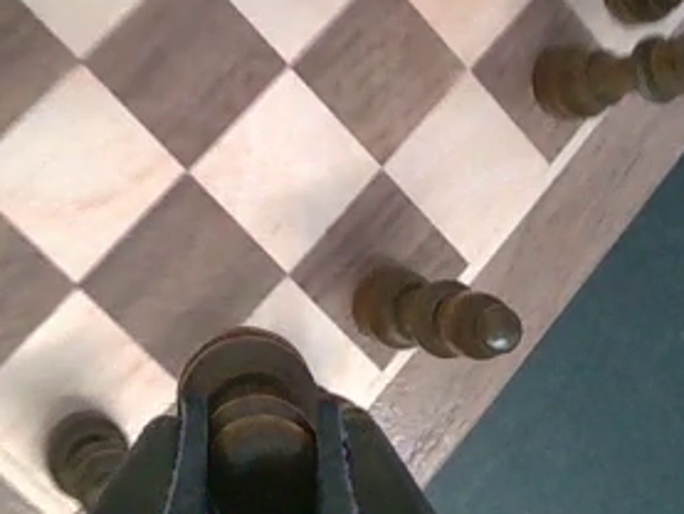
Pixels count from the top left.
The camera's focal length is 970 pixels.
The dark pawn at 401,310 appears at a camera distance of 18.8cm.
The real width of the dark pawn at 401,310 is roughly 1.4cm.
